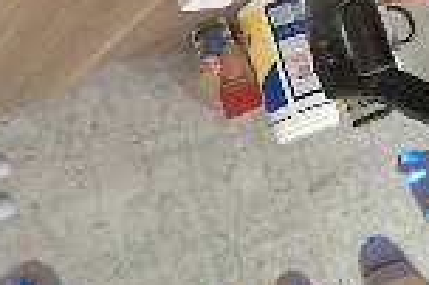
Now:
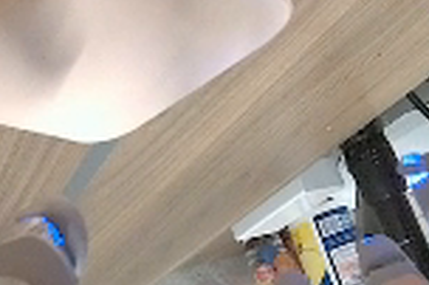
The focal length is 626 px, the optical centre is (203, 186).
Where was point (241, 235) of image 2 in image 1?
[186, 4]
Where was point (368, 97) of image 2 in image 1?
out of view
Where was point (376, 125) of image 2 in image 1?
out of view
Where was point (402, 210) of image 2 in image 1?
out of view
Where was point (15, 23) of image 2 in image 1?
out of view
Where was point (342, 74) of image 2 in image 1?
out of view
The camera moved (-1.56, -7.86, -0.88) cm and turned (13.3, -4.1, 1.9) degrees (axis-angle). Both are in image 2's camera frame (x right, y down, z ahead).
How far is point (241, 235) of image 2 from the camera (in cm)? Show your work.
Match in image 1: (186, 4)
Lens distortion: small, but non-square pixels can throw off triangulation
Depth ≈ 76.7 cm
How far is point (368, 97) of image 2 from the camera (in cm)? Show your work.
Match in image 1: out of view, so can't triangulate
Depth ≈ 49.2 cm
